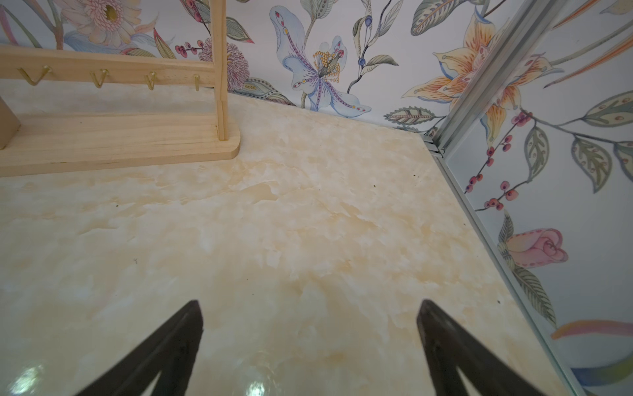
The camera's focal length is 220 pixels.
Question: How far from the camera would you say the spot at (562, 376) is? Roughly is fine. Write numbers in words.
Answer: Twenty centimetres.

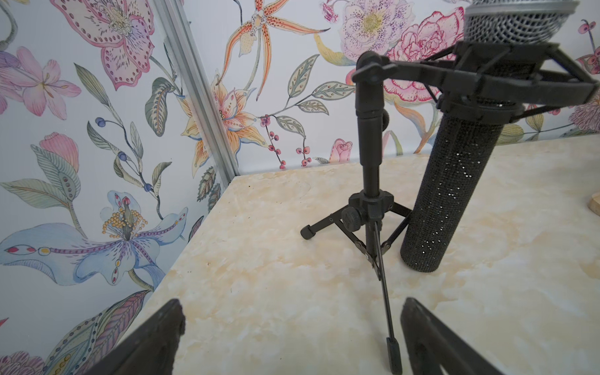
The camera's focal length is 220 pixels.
Question: How far from the camera would you say the spot at (106, 288) is? Roughly is fine. Write numbers in words.
Answer: Twenty-nine centimetres.

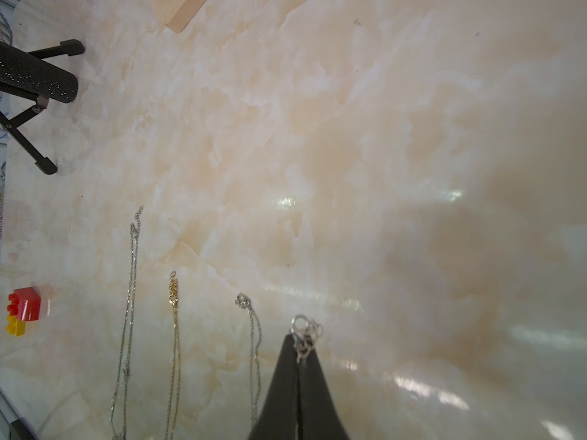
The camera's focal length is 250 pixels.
Question: How far from the camera would you say the spot at (533, 292) is? Roughly is fine. Write numbers in words.
Answer: Ten centimetres.

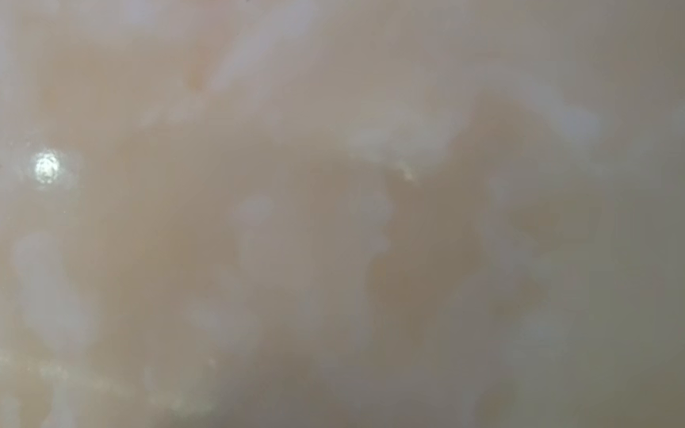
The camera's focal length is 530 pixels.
Question: How far from the camera would you say the spot at (469, 13) is? Roughly is fine. Write numbers in words.
Answer: Ten centimetres.

